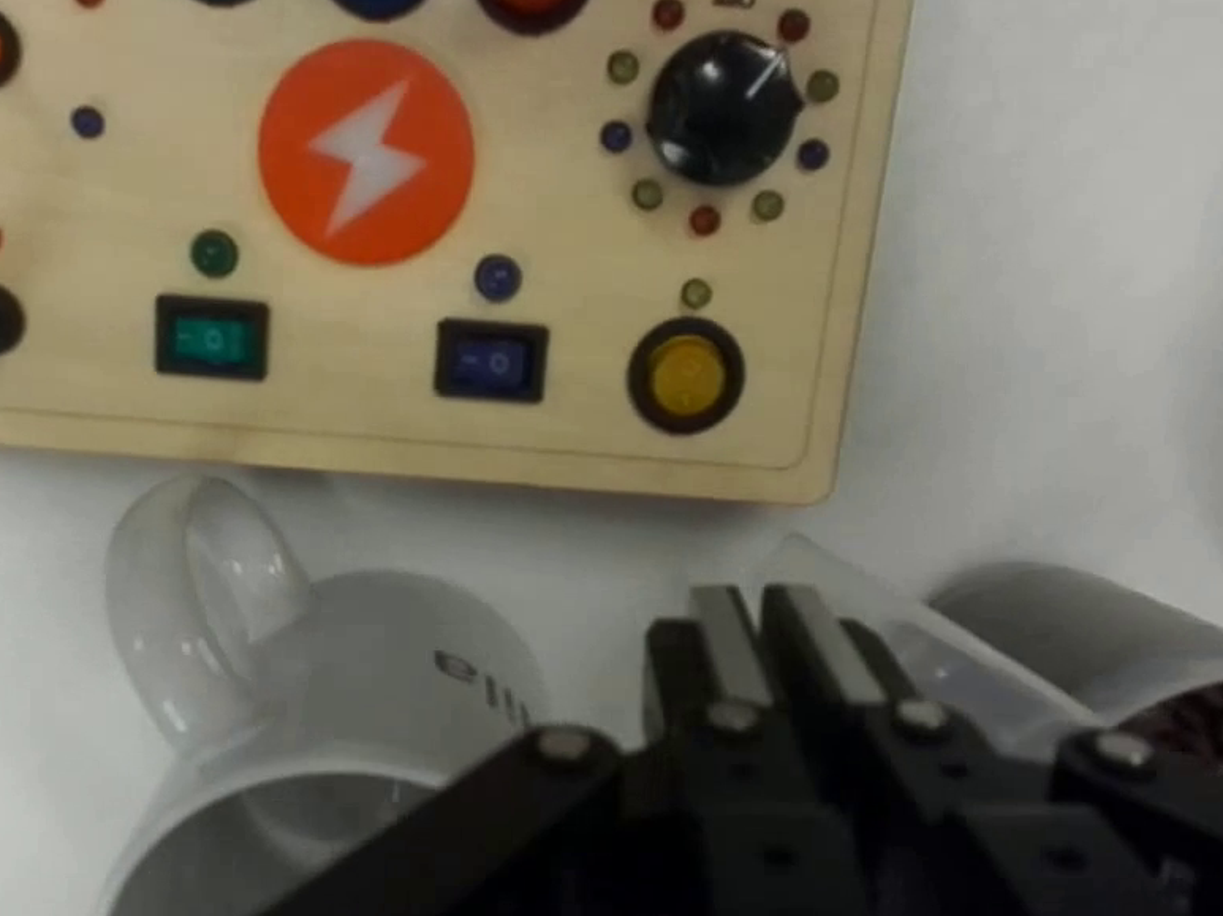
**Question:** With a gradient filter shading the lower part of the frame, which of the yellow button at <692, 382> or the black dial receives heavier shading?
a) the yellow button
b) the black dial
**Answer:** a

**Question:** If I tell someone standing where the camera is to look right of the blue switch to find the yellow button at <692, 382>, is that correct advice?
a) no
b) yes
**Answer:** b

**Question:** If this photo were flipped upside down, would the yellow button at <692, 382> appear below the black dial?
a) no
b) yes
**Answer:** a

**Question:** In the camera's image, would moving the blue switch straight to the left head it toward the black dial?
a) yes
b) no
**Answer:** b

